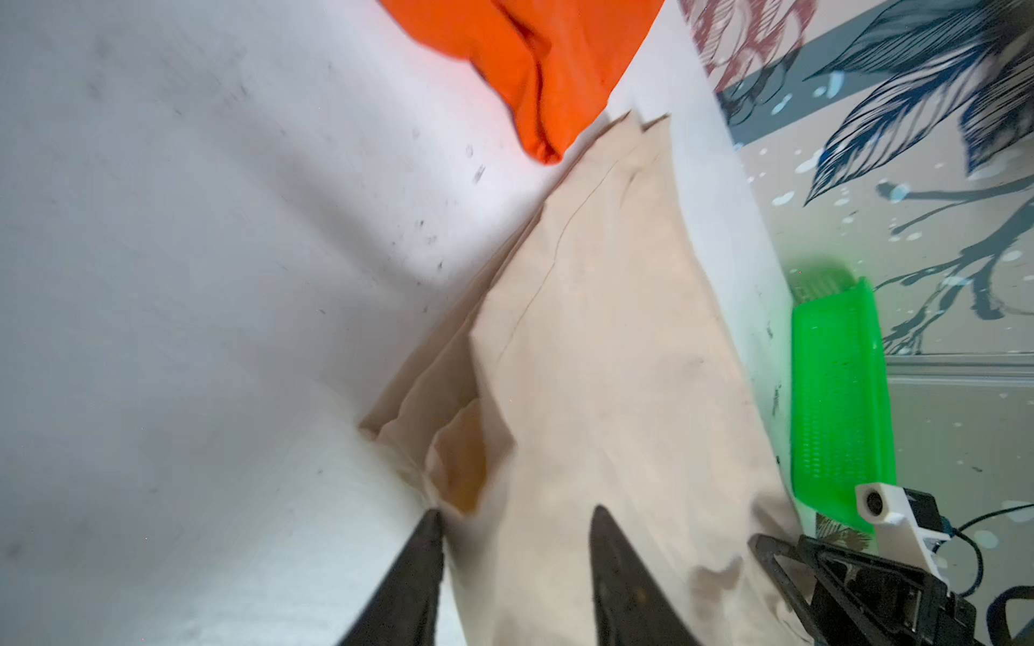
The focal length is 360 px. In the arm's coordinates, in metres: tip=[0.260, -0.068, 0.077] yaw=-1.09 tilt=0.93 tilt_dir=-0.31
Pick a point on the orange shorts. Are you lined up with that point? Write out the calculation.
Orange shorts: at (559, 55)
Spot straight below the gripper: (396, 473)
Offset right in the picture ≈ 0.055 m
Offset up in the picture ≈ 0.174 m
Picture right, in the arm's axes = (cos(yaw), sin(yaw)) = (cos(-1.09), sin(-1.09)) = (0.462, -0.887)
Picture up, in the arm's axes = (-sin(yaw), cos(yaw)) = (0.887, 0.462)
Move = offset right · picture right + offset up · picture up = 0.055 · (0.462, -0.887) + 0.174 · (0.887, 0.462) = (0.180, 0.032) m
Target = tip + move = (0.260, -0.068) + (0.180, 0.032) = (0.440, -0.036) m
Length of the move = √(0.180² + 0.032²) = 0.183 m
Lined up (within 0.02 m)? 0.183 ≥ 0.02, so no
